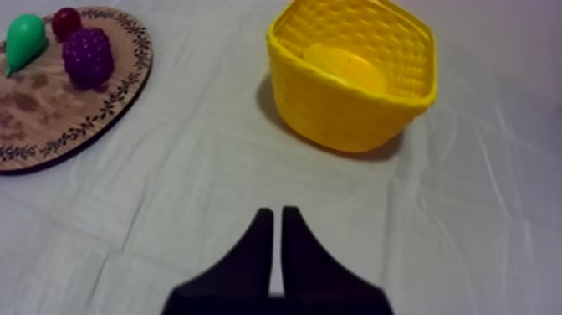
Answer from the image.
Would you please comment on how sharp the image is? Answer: The image is rather soft and slightly blurry.
How distant is the point at x=344, y=66 from the point at x=447, y=248? Reply in plain English. Answer: Somewhere around 0.276 m.
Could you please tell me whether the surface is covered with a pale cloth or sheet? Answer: Yes, it is.
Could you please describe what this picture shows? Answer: A dark two-fingered gripper points over a pale, creased covering with a yellow basket and a round brown board or plate holding green, red and purple toy-like items.
